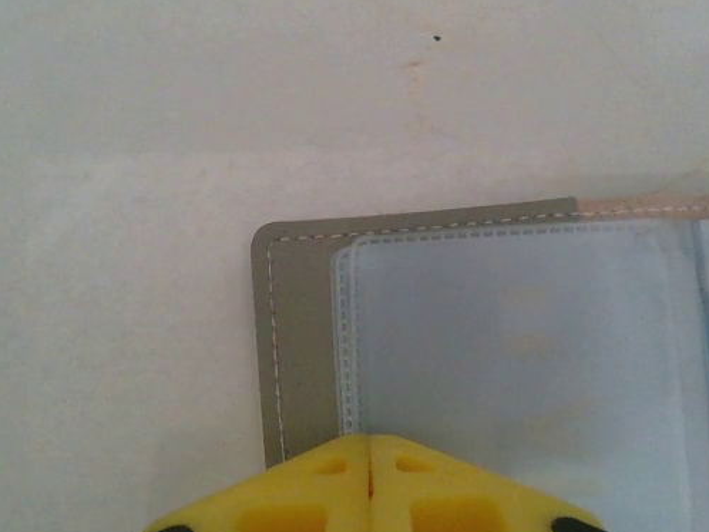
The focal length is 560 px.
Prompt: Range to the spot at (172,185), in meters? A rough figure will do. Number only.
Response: 0.10

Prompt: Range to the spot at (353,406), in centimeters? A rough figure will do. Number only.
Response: 10

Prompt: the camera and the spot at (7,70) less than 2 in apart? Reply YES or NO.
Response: NO

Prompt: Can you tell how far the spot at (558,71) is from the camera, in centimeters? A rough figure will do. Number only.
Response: 11

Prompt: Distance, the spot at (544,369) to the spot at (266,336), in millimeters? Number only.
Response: 49

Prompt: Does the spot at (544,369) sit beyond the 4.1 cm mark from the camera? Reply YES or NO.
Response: YES

